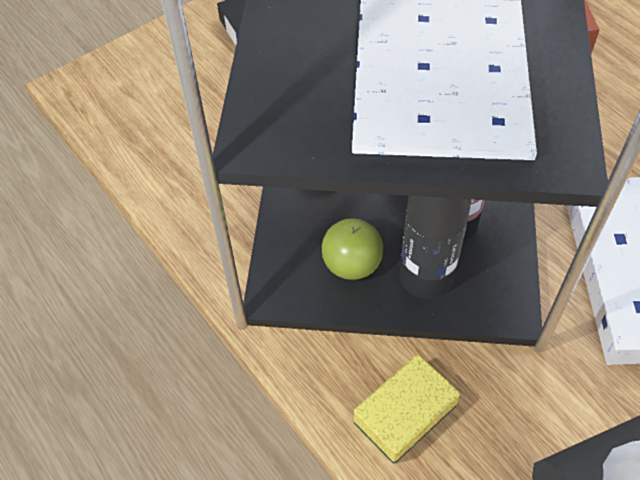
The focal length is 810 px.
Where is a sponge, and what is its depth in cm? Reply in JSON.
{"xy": [405, 408], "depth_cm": 78.4}
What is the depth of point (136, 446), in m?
1.467
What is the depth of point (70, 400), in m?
1.519
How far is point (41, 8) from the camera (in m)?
2.138
